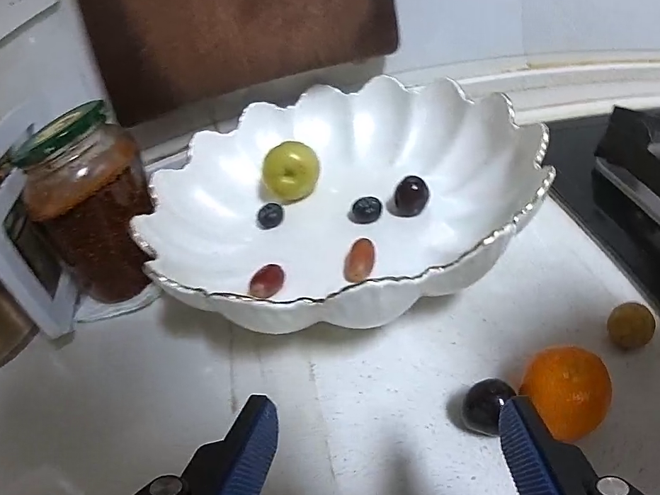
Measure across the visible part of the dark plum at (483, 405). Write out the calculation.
Real size ≈ 2.6 cm
Edge pixels: (473, 430), (496, 378)
Size in the image = sqrt((496 - 473)^2 + (430 - 378)^2) = 57 px
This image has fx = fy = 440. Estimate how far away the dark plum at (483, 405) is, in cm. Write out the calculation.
Distance = focal length * real size / size in the image = 440 * 2.6 / 57 = 20.1 cm
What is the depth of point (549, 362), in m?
0.184
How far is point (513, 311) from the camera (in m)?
0.249
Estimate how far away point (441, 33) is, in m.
0.378
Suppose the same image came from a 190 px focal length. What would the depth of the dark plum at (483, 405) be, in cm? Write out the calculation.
Distance = focal length * real size / size in the image = 190 * 2.6 / 57 = 8.7 cm
